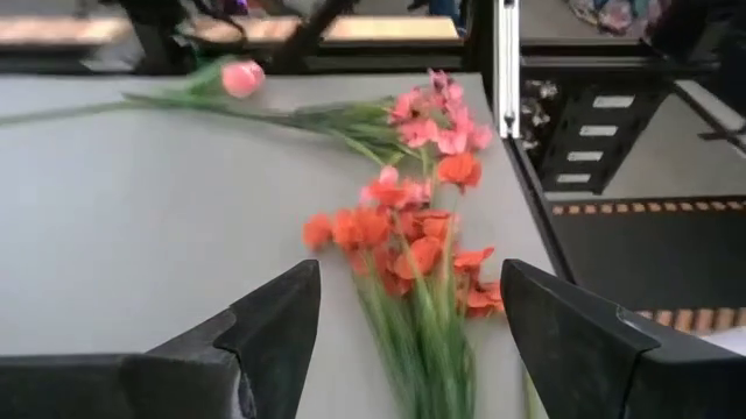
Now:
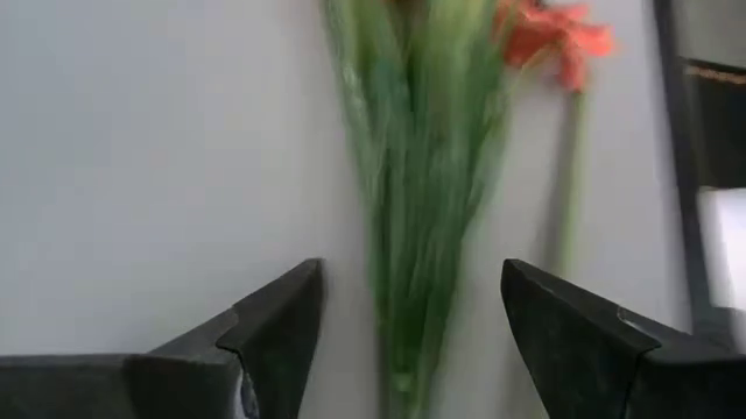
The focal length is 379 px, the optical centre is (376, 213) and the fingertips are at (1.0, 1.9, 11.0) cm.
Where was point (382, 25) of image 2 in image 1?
[399, 318]
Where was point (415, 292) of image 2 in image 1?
out of view
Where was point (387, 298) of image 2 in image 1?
out of view
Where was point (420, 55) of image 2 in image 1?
[423, 335]
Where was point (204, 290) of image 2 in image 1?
out of view
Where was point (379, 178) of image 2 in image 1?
[415, 410]
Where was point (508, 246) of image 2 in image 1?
out of view
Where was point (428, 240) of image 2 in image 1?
out of view
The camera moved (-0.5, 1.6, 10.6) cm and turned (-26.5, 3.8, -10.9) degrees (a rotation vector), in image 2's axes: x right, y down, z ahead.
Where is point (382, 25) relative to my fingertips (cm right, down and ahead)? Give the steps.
Match in image 1: (399, 318)
Lens distortion: small
Without the rotation = (399, 318) rotated by (26.5, -3.8, 10.9) degrees = (370, 140)
Shift in y = 140 − 25 = 115 px
Pixels from centre = 140 − 213 = -73 px
Depth = (focal length × move down − pixels from centre × move ahead) ÷ shift = (379 × 1.6 − (-73) × 10.6) ÷ 115 = (606.4 − (-773.8)) ÷ 115 = 1380.2 ÷ 115 = 12.0 cm
Right of the camera = (x − centre x) × depth ÷ focal length = (382 − 376) × 12.0 ÷ 379 = 0.2 cm
Down from the camera = (y − centre y) × depth ÷ focal length = (25 − 213) × 12.0 ÷ 379 = -6.0 cm
Offset = (right, down, depth) − fingertips = (0.2, -6.0, 12.0) − (1.0, 1.9, 11.0) = (-0.8, -7.9, 1.0) cm
Between the fingers? no
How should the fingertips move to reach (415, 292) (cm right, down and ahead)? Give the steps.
Match in image 1: out of view, so can't triangulate
Estimated depth ≈ 10.8 cm
Right of the camera = (x − centre x) × depth ÷ focal length = (415 − 376) × 10.8 ÷ 379 = 1.1 cm
Down from the camera = (y − centre y) × depth ÷ focal length = (292 − 213) × 10.8 ÷ 379 = 2.3 cm
Offset = (right, down, depth) − fingertips = (1.1, 2.3, 10.8) − (1.0, 1.9, 11.0) = (0.1, 0.4, -0.2) cm
Between the fingers? yes
